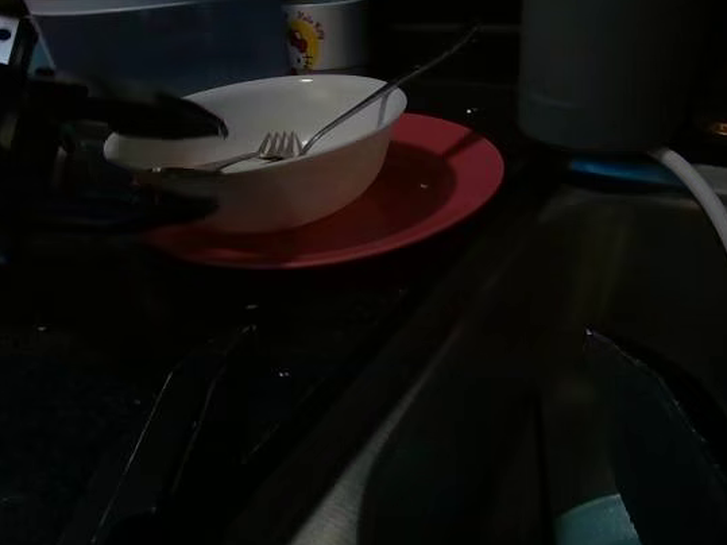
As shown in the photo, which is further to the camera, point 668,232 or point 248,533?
point 668,232

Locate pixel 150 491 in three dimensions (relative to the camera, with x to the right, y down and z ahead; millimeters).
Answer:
(-26, 26, 66)

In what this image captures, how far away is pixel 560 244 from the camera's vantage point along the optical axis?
0.357 metres

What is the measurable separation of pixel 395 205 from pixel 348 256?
0.073m

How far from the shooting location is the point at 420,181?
1.075ft

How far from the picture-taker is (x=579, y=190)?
0.372 meters

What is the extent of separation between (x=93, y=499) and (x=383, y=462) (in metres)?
0.165

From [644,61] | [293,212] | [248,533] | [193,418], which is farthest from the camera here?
[644,61]

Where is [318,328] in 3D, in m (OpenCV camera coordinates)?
(-0.018, 0.023, 0.229)

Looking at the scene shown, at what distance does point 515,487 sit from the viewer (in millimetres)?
357

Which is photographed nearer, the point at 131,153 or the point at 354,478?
the point at 354,478

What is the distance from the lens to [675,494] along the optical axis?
7.6cm

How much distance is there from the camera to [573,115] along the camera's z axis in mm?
348

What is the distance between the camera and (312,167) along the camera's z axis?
0.244 m

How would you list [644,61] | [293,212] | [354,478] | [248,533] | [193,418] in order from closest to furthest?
[193,418] → [248,533] → [354,478] → [293,212] → [644,61]

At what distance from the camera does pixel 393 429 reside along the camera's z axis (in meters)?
0.228

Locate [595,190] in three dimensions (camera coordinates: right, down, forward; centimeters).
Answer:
(16.0, -5.6, 37.0)

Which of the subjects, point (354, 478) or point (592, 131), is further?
point (592, 131)

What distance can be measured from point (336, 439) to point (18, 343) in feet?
0.456

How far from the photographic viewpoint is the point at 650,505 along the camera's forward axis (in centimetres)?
8.2

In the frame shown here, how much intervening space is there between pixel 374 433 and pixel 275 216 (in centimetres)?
11.2

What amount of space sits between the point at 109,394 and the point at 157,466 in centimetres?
14.8
